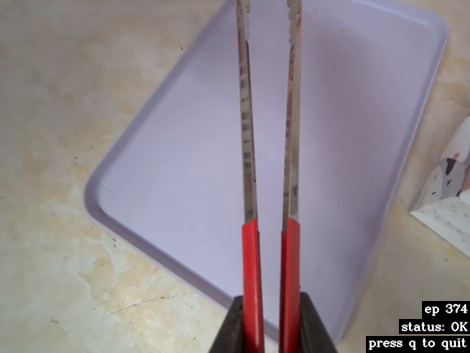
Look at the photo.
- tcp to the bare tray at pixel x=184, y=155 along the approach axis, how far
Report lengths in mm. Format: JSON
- {"estimate_mm": 172}
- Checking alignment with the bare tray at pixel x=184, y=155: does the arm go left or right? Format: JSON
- {"estimate": "left"}
